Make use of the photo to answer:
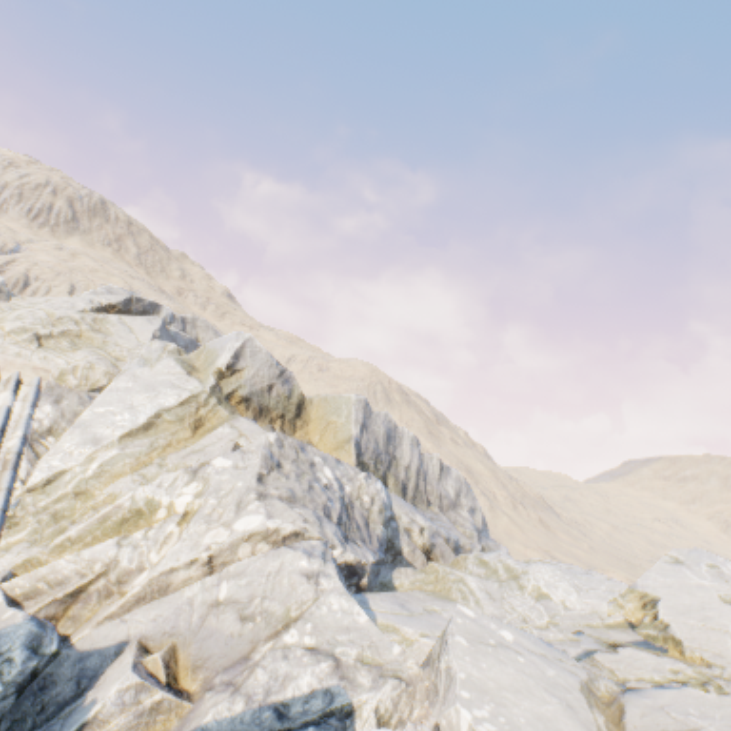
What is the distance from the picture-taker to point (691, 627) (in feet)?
50.5

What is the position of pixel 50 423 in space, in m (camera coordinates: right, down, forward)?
(-13.47, 2.25, 27.18)

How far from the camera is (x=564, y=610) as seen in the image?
17.9 metres

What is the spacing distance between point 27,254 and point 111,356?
167ft

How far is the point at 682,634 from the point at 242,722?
10.2m

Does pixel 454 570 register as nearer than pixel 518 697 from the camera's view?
No

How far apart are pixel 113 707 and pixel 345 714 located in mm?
4331

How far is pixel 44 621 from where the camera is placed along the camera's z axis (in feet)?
50.6

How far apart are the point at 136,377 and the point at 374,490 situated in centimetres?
1198

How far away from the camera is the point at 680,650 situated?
1486 cm

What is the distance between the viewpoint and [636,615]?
56.9 ft

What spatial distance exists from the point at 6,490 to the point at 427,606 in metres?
15.4

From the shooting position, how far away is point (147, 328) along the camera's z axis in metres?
36.3

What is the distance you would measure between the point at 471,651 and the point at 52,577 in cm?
1157

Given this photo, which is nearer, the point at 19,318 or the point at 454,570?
the point at 454,570

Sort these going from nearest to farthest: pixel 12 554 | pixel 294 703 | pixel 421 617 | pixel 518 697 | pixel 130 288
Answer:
pixel 518 697 < pixel 294 703 < pixel 421 617 < pixel 12 554 < pixel 130 288

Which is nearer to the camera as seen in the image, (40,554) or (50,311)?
(40,554)

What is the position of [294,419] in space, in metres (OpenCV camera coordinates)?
(-3.43, 2.39, 30.50)

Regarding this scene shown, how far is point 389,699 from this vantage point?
11.7 metres

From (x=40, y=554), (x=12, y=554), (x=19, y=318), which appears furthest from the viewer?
(x=19, y=318)

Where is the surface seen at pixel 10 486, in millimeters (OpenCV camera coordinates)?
(-2884, 932, 5255)

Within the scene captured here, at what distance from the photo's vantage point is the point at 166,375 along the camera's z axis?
91.8 feet

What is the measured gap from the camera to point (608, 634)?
1642 cm
